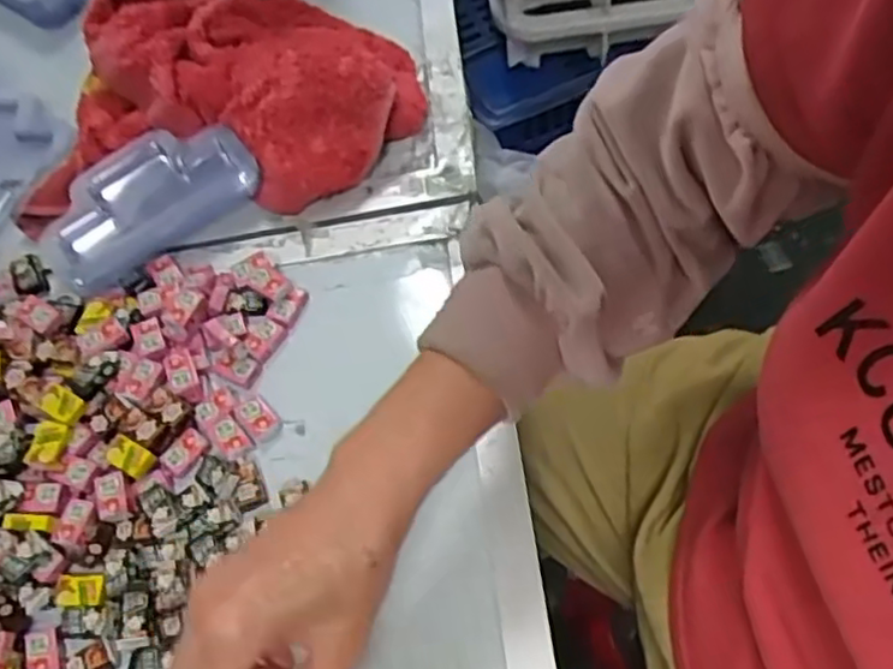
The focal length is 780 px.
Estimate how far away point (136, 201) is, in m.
0.49
